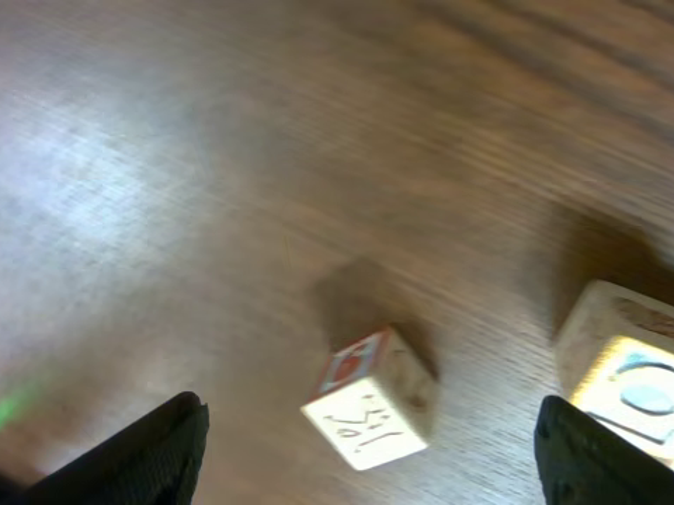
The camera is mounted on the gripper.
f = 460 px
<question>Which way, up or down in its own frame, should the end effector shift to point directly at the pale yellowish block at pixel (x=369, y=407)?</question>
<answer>Shift down.</answer>
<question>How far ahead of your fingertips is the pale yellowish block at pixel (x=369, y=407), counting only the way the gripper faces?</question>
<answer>Close to 3.0 cm.</answer>
